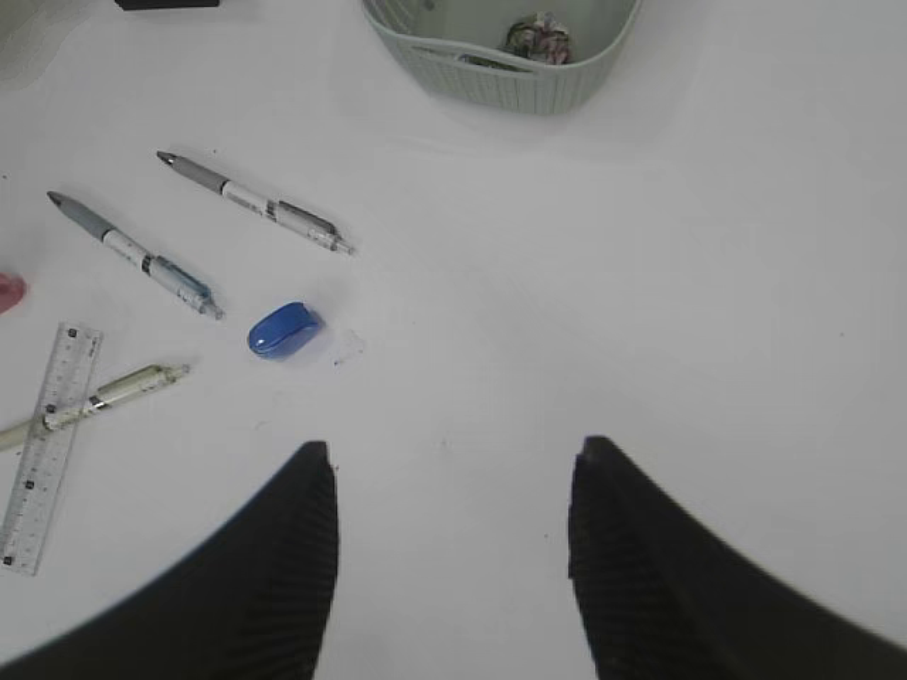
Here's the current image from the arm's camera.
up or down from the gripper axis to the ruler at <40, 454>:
Down.
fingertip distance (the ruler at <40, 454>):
42.6 cm.
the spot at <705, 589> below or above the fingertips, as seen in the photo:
Below.
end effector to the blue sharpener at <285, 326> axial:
27.4 cm.
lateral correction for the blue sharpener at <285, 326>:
Left.
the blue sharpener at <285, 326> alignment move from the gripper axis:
Left: 9.2 cm, down: 10.4 cm.
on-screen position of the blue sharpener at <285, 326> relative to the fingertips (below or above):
Above.
